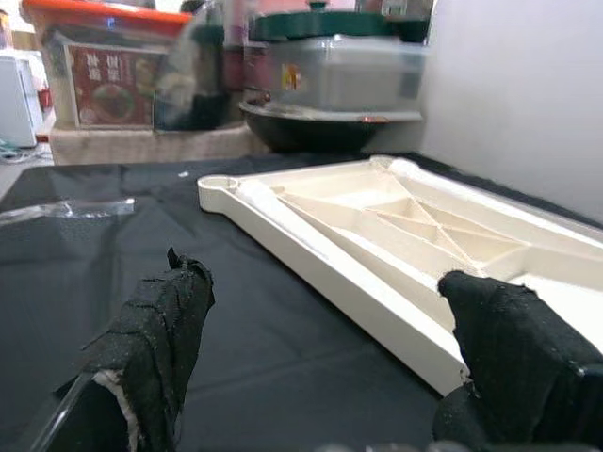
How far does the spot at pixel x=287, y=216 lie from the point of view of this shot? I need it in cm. around 40.6 cm
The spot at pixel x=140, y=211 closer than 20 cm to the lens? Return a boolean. false
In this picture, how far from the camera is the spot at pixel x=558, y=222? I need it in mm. around 461 mm
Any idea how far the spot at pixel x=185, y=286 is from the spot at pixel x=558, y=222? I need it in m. around 0.500 m
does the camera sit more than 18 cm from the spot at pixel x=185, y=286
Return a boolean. false
